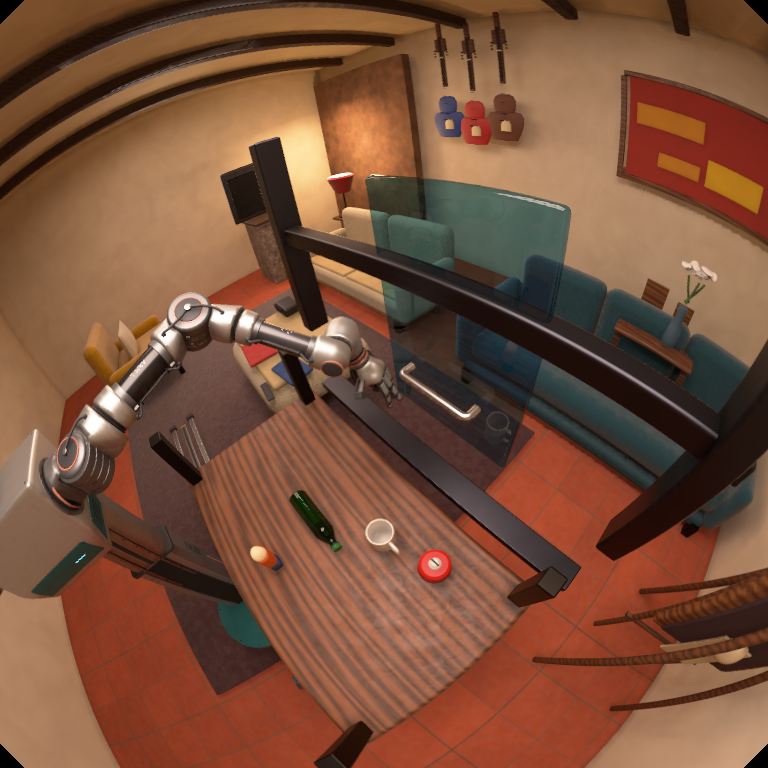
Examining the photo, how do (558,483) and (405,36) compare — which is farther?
(405,36)

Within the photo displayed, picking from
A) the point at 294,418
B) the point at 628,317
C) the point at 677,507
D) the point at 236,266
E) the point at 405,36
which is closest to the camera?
the point at 677,507

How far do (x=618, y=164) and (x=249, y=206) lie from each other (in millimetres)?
4004

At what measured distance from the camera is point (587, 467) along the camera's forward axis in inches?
67.64

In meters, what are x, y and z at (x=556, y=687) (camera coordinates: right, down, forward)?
(0.858, 1.509, 0.882)

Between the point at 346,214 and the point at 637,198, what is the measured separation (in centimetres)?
314.0

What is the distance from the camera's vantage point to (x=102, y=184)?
7.487ft

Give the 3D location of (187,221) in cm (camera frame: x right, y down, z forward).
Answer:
(-273.0, -225.8, 341.4)

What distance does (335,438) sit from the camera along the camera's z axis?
1.187 meters

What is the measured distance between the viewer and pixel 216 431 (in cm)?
231.8

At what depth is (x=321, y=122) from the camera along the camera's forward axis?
3701 millimetres

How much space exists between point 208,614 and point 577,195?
4.258 metres

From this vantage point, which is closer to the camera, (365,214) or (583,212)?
(583,212)

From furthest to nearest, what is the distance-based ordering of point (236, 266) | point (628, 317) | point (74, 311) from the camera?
point (236, 266) > point (74, 311) > point (628, 317)

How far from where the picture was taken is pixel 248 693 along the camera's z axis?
1.012 metres

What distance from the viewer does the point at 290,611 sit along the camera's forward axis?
753mm

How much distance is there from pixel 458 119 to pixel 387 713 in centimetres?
404.9

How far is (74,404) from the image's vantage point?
9.806 ft

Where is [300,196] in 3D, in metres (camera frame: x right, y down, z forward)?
(-1.336, -3.001, 4.347)

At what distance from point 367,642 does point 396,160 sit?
4.391 m

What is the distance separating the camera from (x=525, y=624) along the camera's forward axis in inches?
46.32

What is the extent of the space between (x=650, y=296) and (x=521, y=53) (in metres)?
2.413

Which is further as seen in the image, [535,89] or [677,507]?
[535,89]
